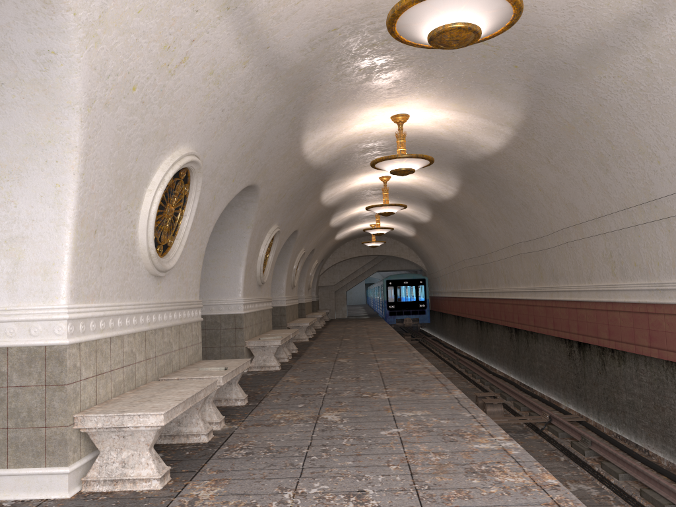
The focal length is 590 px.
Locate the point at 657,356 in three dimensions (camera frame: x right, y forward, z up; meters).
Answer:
(3.94, 7.22, -1.27)

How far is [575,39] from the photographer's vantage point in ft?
19.0

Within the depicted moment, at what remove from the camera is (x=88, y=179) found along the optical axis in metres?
3.93

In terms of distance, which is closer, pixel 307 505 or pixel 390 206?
pixel 307 505

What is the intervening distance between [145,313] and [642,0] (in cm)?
499

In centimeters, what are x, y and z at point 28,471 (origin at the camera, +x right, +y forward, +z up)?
(-199, 375, -139)

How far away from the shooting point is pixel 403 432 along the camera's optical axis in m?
5.13

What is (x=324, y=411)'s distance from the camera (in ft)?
20.3

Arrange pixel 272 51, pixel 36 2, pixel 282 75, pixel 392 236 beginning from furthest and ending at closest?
pixel 392 236
pixel 282 75
pixel 272 51
pixel 36 2

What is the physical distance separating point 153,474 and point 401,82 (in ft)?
19.0

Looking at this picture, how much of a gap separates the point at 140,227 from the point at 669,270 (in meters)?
5.87

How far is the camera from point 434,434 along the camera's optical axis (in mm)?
5012

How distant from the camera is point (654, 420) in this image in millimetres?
7564

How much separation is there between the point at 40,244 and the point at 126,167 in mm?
900

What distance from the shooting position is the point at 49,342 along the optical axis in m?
3.80

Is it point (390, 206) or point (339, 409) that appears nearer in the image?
point (339, 409)

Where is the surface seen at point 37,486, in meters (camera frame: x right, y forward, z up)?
(-1.93, 3.76, -1.50)

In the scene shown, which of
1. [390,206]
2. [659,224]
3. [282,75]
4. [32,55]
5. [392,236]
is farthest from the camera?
[392,236]

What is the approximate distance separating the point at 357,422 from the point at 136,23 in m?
3.91

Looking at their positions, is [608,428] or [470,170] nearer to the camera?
[608,428]

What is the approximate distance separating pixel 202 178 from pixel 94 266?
2.21 metres

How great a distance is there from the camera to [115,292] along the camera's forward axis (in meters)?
4.62

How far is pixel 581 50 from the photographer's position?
19.3 ft
